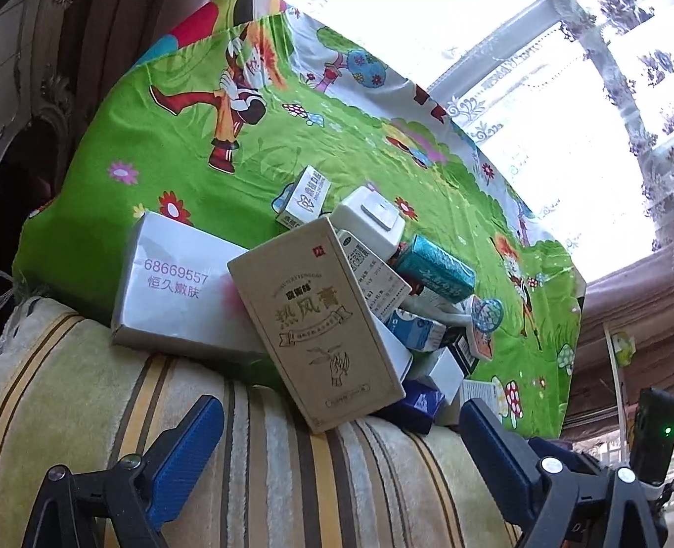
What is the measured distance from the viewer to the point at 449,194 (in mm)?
519

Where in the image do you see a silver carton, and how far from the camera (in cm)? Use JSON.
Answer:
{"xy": [173, 287], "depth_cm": 13.7}

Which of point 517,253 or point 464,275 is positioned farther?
point 517,253

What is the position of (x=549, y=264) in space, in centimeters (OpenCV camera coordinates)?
(51.7, -3.9, 61.6)

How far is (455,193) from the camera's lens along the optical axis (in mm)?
545

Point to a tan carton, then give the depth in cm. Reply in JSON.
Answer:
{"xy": [321, 327], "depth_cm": 13.6}

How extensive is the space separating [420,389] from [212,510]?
0.564ft

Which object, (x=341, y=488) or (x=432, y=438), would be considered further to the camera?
(x=432, y=438)

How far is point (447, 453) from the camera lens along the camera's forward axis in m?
0.179

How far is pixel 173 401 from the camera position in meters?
0.113

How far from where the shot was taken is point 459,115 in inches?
25.41

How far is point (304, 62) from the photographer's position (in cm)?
44.3

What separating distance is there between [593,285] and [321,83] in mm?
1179

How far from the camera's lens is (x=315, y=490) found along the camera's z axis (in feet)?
0.365

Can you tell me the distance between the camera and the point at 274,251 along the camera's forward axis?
0.441 feet

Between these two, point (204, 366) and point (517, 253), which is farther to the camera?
point (517, 253)

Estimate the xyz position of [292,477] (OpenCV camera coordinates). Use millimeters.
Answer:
(-20, 88, 111)

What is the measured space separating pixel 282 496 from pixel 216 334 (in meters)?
0.086

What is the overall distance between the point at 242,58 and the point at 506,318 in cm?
53.4
